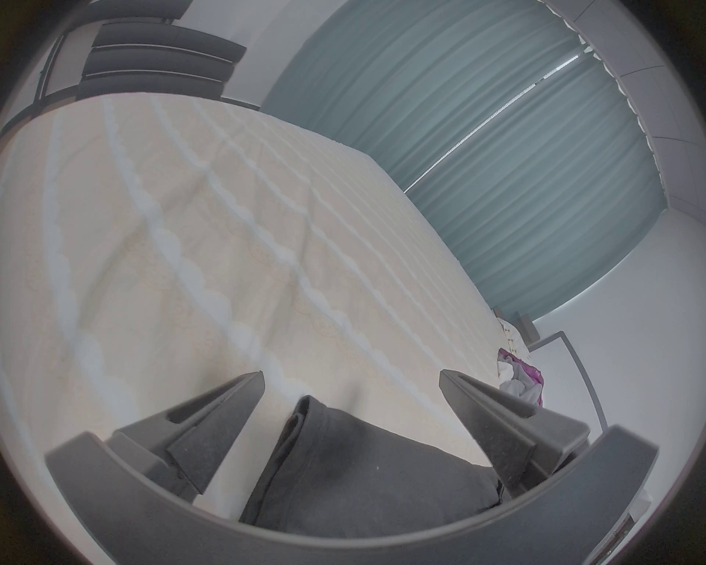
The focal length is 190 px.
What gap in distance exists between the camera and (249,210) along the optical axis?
0.167 metres

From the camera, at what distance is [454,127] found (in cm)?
102.3

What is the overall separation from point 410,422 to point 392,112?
5.632ft

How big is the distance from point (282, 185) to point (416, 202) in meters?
1.372

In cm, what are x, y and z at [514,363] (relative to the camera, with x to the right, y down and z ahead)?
(58.8, 29.4, 52.7)

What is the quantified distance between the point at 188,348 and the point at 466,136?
1.682m

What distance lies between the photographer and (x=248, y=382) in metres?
0.078

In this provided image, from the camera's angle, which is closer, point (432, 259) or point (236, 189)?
point (236, 189)

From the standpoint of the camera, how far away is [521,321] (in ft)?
4.680

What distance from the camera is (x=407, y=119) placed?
110.9 cm

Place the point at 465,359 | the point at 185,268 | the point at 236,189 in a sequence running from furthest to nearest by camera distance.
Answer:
the point at 465,359 → the point at 236,189 → the point at 185,268

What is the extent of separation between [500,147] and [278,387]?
5.647 feet

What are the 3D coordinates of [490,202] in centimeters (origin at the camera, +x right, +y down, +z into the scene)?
(102.9, -59.0, 116.8)

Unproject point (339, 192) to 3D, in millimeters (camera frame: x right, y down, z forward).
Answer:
(-24, -172, 349)

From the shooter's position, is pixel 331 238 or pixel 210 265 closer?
pixel 210 265

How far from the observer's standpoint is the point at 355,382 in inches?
5.71

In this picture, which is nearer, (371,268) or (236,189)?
(236,189)

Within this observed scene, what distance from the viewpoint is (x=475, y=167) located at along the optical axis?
1.099 meters

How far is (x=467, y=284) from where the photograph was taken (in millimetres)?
921

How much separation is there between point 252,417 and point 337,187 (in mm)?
385

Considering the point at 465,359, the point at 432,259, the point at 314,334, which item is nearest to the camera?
the point at 314,334

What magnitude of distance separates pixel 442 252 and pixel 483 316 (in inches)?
14.47

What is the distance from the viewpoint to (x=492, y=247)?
1.303 metres
